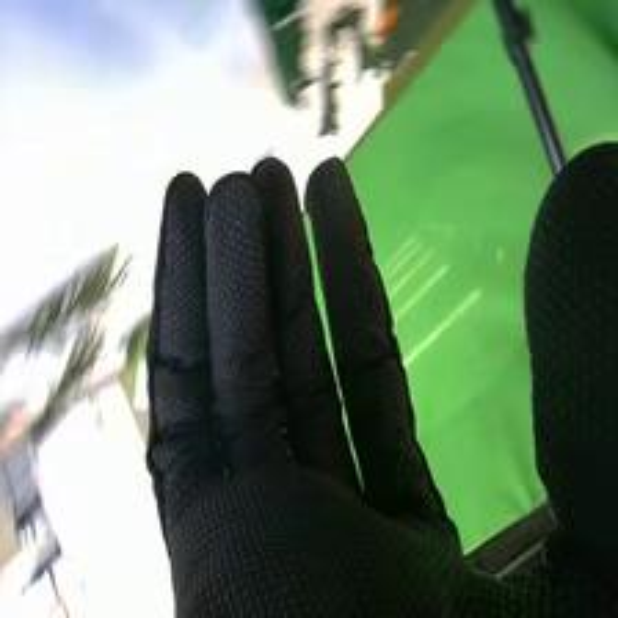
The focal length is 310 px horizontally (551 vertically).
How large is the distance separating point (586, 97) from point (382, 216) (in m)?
0.738

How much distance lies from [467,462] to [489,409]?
0.495 ft

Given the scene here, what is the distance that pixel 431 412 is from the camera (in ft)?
4.237

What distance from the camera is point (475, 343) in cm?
122.8

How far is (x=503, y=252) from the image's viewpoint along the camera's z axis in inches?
46.33

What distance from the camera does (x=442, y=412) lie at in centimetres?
128.1

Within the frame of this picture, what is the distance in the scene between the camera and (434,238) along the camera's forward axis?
1.218 metres

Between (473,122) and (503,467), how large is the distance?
2.552 ft

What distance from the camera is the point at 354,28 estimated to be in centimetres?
21.9

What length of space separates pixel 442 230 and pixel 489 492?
2.096 feet

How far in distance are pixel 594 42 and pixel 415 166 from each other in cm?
62.7

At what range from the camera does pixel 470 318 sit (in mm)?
1222

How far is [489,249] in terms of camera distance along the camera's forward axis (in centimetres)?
118.4

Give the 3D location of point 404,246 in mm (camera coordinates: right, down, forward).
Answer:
(368, -135, 1242)

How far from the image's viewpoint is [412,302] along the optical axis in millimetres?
1257

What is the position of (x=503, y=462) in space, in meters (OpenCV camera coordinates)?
(0.773, 0.352, 1.248)

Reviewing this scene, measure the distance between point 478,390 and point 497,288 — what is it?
239mm

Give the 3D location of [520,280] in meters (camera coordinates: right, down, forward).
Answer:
(0.791, -0.058, 1.176)
